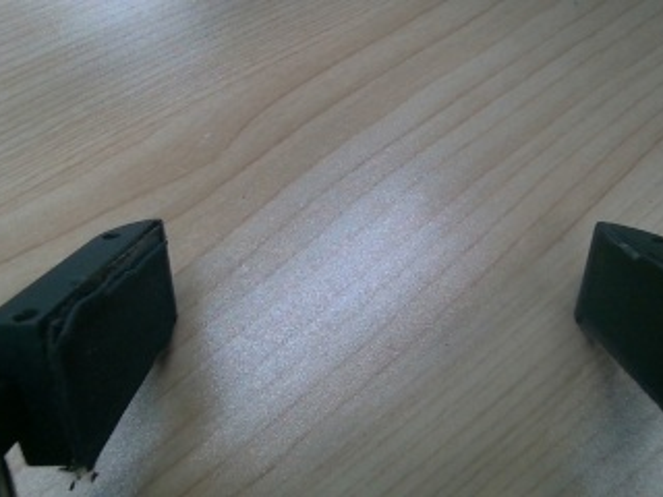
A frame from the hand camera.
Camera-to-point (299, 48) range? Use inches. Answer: About 5.2 in.
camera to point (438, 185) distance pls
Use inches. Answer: About 4.4 in.
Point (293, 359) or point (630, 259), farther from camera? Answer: Point (293, 359).
